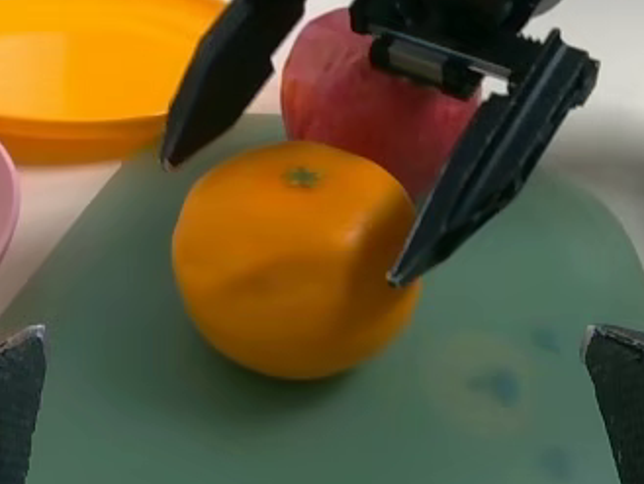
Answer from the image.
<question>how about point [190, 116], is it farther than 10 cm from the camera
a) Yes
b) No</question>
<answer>a)</answer>
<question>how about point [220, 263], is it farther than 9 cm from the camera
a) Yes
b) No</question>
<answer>a)</answer>
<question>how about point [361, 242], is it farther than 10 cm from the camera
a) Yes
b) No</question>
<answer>a)</answer>
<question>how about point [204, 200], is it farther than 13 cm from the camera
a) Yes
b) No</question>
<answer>a)</answer>
